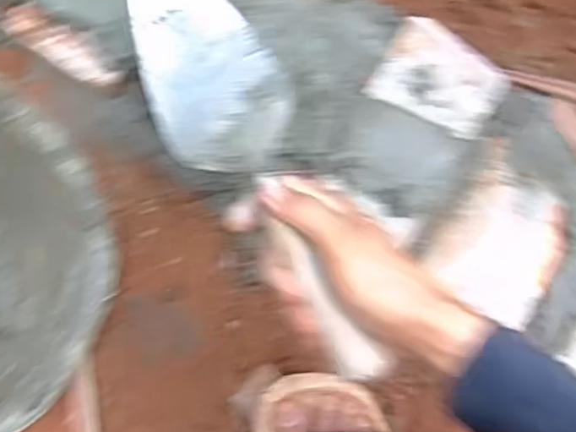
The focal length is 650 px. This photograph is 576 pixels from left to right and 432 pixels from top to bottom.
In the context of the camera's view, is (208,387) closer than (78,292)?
No

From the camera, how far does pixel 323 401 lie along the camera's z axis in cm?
59.1

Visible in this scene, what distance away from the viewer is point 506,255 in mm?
610

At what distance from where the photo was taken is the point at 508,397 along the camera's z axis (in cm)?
37.5

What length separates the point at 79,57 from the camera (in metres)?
0.55

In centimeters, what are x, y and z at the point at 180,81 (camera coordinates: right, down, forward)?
(-7.6, -9.4, 44.4)

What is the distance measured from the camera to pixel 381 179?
562 millimetres

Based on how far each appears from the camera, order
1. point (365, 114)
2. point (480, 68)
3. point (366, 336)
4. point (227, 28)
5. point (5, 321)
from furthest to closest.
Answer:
1. point (480, 68)
2. point (365, 114)
3. point (5, 321)
4. point (227, 28)
5. point (366, 336)

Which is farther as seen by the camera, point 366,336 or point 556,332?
point 556,332

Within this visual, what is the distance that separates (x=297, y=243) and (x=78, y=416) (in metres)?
0.29

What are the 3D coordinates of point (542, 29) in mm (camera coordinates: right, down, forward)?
(237, -176, 615)

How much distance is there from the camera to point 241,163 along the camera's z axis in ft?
1.51

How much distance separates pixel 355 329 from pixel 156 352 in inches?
10.20

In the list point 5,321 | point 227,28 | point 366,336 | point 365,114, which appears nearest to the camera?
point 366,336

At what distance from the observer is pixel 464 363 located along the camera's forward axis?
1.257 feet

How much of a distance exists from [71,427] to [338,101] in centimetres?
36.4

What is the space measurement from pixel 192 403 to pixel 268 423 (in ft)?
0.24

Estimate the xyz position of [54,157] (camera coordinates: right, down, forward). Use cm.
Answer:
(-17.9, -4.5, 48.5)

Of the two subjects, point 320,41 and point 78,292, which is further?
point 320,41

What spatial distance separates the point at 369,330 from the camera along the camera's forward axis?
0.40 m

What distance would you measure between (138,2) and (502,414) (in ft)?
1.14

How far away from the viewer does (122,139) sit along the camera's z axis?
570 mm

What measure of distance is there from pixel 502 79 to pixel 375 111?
0.14 metres
